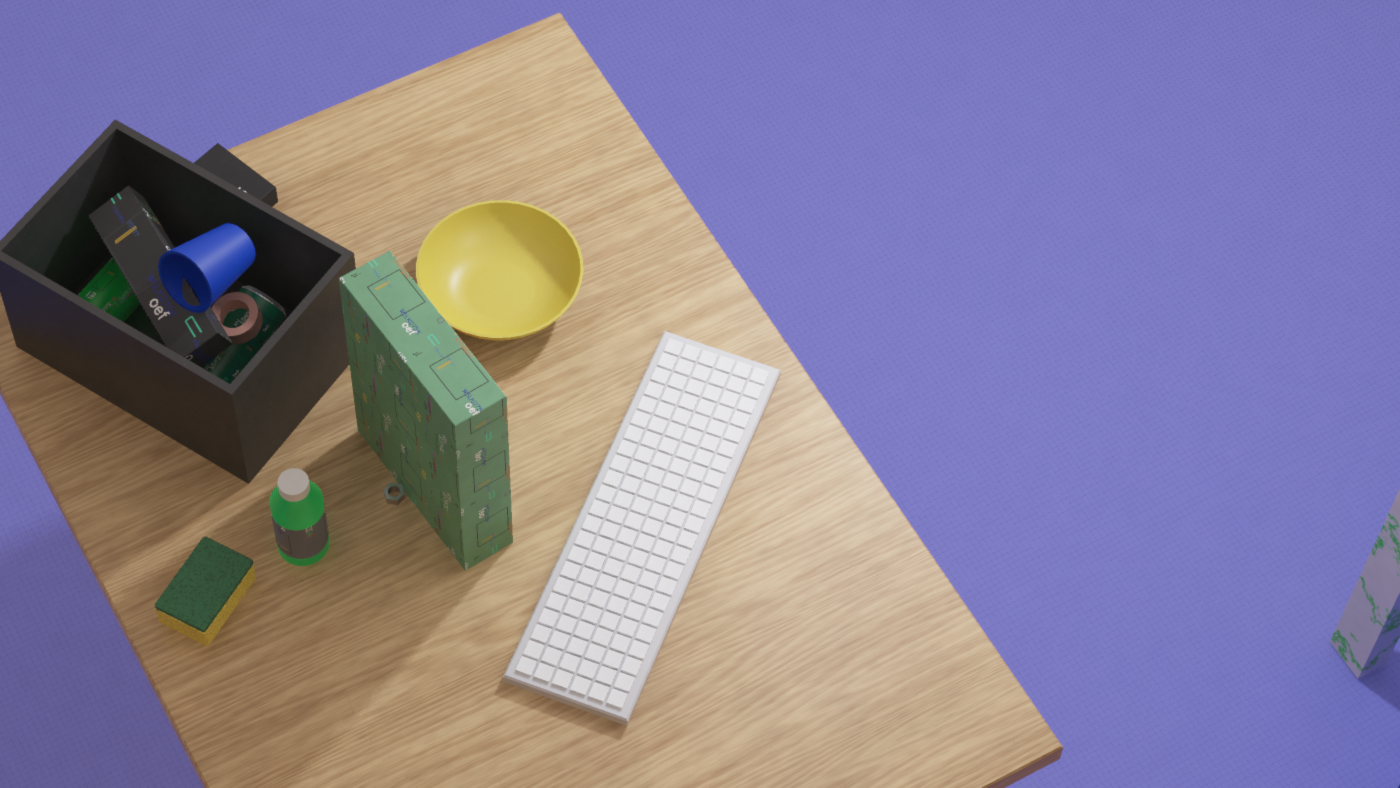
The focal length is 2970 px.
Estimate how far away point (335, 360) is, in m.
3.048
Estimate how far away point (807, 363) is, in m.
4.191
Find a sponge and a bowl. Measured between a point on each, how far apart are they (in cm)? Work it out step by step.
Sponge: pixel (205, 591), depth: about 289.9 cm
Bowl: pixel (500, 269), depth: about 315.1 cm
Offset in the image plane: about 42.3 cm
Depth offset = 315.1 - 289.9 = 25.2 cm
Distance = sqrt(offset in the image plane^2 + depth offset^2) = sqrt(42.3^2 + 25.2^2) = 49.2 cm
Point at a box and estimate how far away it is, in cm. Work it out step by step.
Pixel: (428, 409)
Edge pixels: (340, 292), (511, 517)
Apparent size = sqrt((511 - 340)^2 + (517 - 292)^2) = 283 px
True size: about 28.3 cm
Distance = focal length * true size / apparent size = 2970 * 28.3 / 283 = 297.0 cm
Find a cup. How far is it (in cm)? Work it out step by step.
Pixel: (207, 265)
Edge pixels: (171, 295), (238, 228)
Apparent size = sqrt((238 - 171)^2 + (295 - 228)^2) = 95 px
True size: about 9.6 cm
Distance = focal length * true size / apparent size = 2970 * 9.6 / 95 = 300.1 cm
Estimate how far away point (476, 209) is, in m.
3.145
